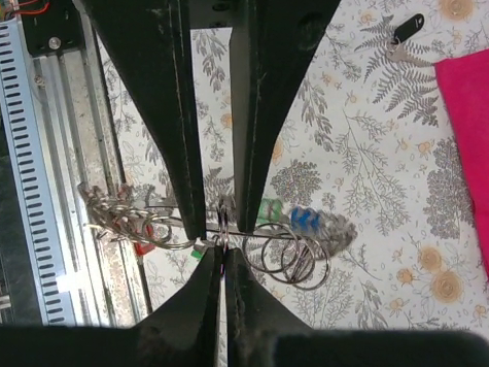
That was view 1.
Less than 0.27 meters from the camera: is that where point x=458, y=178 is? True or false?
false
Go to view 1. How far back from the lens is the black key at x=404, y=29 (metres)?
0.527 meters
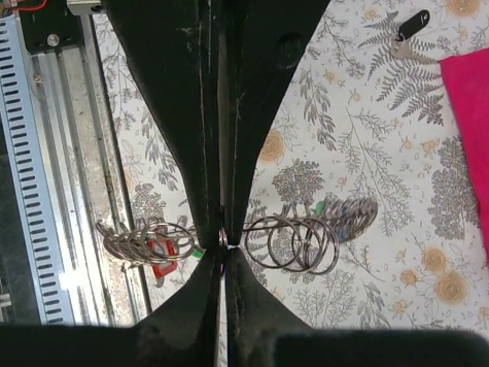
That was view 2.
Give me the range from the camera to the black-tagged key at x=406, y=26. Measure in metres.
0.516 meters
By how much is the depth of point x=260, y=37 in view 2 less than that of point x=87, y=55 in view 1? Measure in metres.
0.417 meters
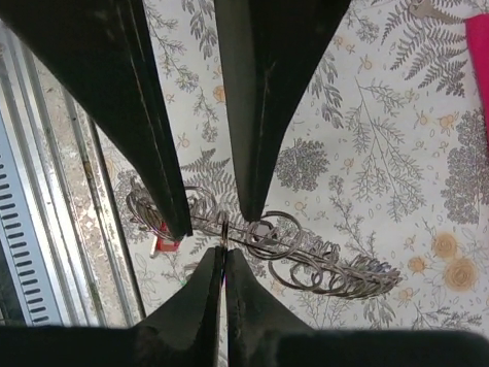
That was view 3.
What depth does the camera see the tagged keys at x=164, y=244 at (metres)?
0.444 meters
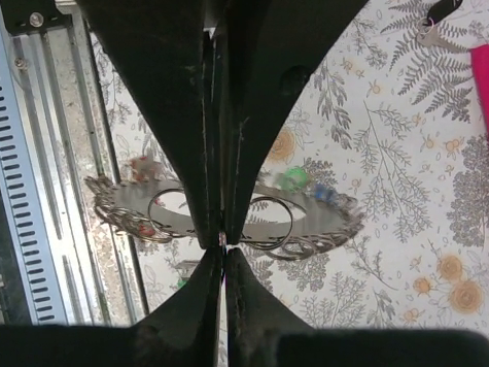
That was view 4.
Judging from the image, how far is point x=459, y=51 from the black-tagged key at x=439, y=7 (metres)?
0.054 meters
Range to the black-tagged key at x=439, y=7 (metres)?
0.459 meters
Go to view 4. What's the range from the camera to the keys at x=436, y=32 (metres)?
0.469 meters
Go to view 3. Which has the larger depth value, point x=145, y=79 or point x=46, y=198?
point x=46, y=198
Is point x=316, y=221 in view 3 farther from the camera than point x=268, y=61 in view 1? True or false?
true
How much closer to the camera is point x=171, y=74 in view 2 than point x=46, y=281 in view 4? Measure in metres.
0.350 meters
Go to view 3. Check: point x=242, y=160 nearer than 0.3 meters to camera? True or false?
true
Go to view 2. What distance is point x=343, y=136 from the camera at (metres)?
0.511 meters
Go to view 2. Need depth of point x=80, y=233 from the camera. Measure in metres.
0.481 meters
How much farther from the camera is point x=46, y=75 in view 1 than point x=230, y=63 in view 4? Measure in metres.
0.407 meters
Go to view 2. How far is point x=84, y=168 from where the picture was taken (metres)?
0.488 meters
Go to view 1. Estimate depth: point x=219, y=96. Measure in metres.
0.514 meters
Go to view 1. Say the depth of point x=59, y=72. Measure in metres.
0.502 meters
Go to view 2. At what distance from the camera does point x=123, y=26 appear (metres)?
0.081 meters
